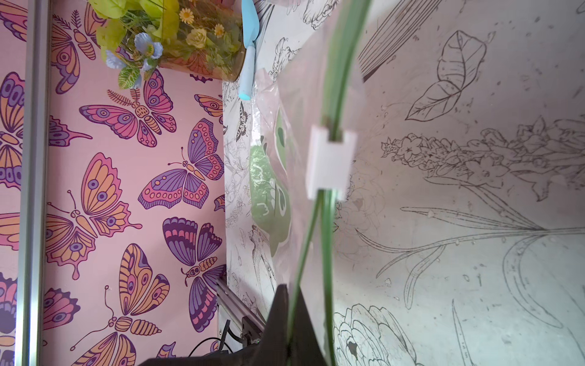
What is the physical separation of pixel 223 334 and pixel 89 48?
2.507ft

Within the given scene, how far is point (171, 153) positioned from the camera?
0.600 m

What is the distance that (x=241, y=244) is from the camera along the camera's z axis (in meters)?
0.498

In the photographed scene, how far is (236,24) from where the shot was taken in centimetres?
45.1

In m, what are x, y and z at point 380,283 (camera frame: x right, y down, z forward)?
(0.093, 0.097, 0.207)

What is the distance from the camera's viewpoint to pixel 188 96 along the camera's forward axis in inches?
25.12

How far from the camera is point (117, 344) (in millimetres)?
504

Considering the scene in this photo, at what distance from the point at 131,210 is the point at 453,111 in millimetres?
667

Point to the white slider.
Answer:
[330,162]

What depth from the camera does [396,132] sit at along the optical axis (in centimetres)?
19.4

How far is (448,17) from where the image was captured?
160mm

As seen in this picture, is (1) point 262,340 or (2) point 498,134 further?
(2) point 498,134

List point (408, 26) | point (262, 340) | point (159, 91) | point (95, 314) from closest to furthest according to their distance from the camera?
point (262, 340) → point (408, 26) → point (95, 314) → point (159, 91)

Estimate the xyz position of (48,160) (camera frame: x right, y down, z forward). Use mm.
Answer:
(-528, -40, 453)

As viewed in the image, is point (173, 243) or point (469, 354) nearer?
point (469, 354)

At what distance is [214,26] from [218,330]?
0.764 m

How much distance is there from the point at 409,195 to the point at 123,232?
25.05 inches

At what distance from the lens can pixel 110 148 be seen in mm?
521
